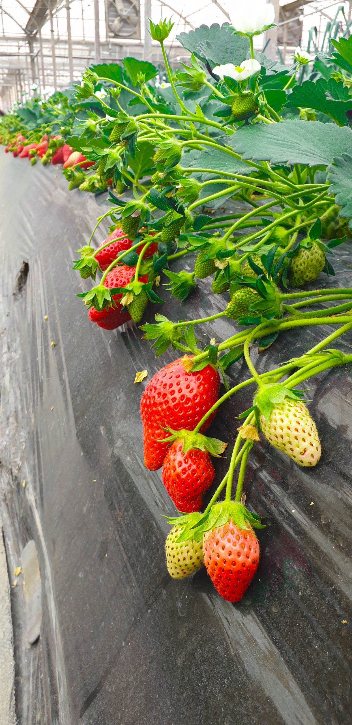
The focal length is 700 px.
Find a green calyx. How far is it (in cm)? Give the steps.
Location: (221, 519)
Edge pixels: (180, 533), (255, 513)
Apparent size = √((255 − 180)² + (533 − 513)²) = 78 px
Real size ≈ 3.4 cm
Depth = focal length × real size / apparent size = 700 × 3.4 / 78 = 30.5 cm
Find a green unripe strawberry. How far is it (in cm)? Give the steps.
Location: (182, 554)
Edge pixels: (175, 526), (188, 575)
Apparent size = √((188 − 175)² + (575 − 526)²) = 51 px
Real size ≈ 2.4 cm
Depth = focal length × real size / apparent size = 700 × 2.4 / 51 = 32.9 cm
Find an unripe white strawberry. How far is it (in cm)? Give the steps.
Location: (293, 432)
Edge pixels: (274, 405), (316, 464)
Apparent size = √((316 − 274)² + (464 − 405)²) = 72 px
Real size ≈ 3.0 cm
Depth = focal length × real size / apparent size = 700 × 3.0 / 72 = 29.2 cm
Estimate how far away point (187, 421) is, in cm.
35.6
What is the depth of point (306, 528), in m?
0.303
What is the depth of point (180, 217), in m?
0.387
